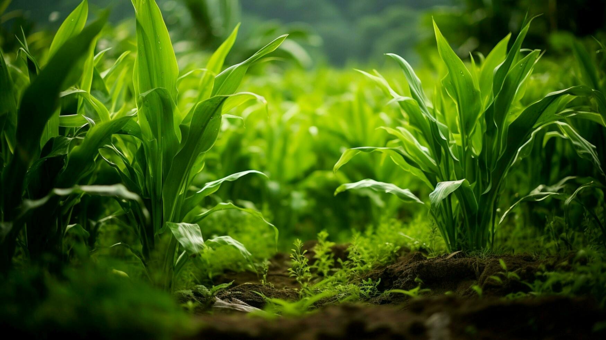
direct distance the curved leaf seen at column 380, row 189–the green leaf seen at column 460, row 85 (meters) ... 0.324
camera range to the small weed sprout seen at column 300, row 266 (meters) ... 1.139
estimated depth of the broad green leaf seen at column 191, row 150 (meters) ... 1.061
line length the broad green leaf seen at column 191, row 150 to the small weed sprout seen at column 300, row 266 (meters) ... 0.376
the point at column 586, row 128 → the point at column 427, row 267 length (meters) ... 0.712
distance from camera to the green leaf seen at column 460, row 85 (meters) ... 1.173
